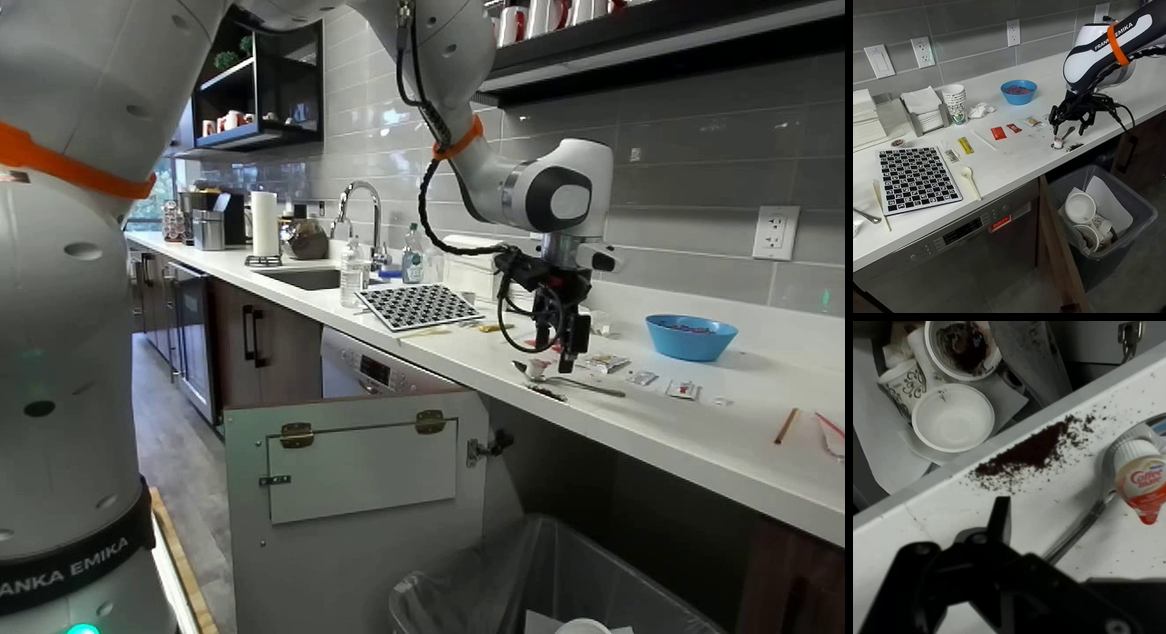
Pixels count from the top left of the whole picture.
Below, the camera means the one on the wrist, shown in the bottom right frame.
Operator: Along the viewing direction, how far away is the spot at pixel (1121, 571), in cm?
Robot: Around 22.7 cm
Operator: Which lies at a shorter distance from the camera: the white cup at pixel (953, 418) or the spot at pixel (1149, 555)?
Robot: The spot at pixel (1149, 555)
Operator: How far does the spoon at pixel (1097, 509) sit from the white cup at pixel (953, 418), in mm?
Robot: Around 512 mm
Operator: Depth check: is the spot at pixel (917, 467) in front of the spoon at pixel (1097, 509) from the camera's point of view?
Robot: No
